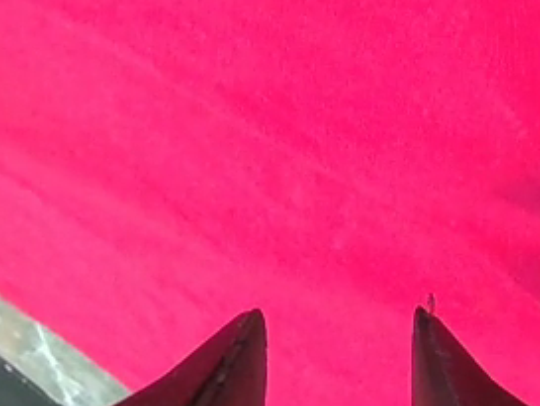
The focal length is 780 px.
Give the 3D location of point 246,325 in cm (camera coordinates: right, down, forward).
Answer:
(-0.4, 2.2, 13.7)

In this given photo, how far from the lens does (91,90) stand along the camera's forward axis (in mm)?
247

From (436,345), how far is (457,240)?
69mm

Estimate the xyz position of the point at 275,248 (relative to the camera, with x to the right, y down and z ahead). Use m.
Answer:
(0.002, 0.014, 0.237)

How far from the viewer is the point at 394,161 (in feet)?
0.602

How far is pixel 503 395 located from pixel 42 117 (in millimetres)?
214

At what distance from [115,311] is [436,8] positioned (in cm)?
22.7

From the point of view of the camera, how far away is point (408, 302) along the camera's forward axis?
0.212 m

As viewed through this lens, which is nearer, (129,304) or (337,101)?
(337,101)

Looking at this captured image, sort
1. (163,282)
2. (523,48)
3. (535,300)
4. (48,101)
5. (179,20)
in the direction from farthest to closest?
(163,282)
(48,101)
(179,20)
(535,300)
(523,48)

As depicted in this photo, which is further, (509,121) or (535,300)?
(535,300)

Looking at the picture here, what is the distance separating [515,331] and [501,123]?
62 mm

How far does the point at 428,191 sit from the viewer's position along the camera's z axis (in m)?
0.182

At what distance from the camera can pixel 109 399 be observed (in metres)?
0.419

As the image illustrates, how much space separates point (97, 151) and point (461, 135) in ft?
0.460

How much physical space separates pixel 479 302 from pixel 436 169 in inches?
1.58

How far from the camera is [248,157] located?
219mm

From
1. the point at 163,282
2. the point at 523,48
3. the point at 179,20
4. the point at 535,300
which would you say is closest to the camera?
the point at 523,48

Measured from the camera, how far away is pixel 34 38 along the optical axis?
24.9 cm

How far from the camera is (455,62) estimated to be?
156 millimetres

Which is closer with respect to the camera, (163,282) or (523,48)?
(523,48)

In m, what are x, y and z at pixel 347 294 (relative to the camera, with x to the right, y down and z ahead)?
(0.023, 0.027, 0.228)

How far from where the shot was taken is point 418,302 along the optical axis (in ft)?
0.686
